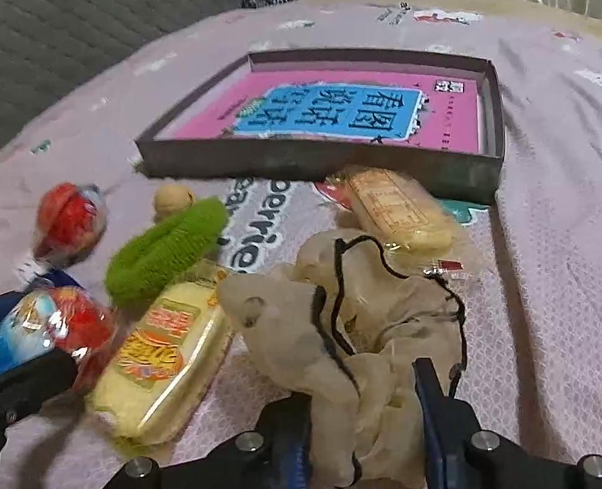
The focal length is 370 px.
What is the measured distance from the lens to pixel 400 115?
31.9cm

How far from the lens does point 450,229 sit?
157 millimetres

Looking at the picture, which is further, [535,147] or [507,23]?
[507,23]

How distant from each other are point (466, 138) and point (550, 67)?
279mm

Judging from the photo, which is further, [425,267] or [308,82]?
[308,82]

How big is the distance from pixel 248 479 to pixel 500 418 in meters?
0.101

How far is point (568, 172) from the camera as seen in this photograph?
0.225 meters

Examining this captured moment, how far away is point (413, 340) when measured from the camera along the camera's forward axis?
0.362ft

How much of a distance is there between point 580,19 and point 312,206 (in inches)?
54.14

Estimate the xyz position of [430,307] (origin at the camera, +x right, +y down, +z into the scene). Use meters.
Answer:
(0.043, 0.021, 0.118)

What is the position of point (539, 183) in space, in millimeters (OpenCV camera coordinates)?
(163, -46, 219)

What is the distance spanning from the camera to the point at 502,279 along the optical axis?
16.4cm

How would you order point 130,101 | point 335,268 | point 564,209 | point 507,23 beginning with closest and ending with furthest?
point 335,268
point 564,209
point 130,101
point 507,23

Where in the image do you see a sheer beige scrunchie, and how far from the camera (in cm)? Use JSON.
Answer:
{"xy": [312, 330], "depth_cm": 10.1}

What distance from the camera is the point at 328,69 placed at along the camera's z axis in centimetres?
42.6

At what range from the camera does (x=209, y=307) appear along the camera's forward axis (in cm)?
14.9

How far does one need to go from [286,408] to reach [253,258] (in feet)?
0.403

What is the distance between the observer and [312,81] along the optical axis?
0.404 meters
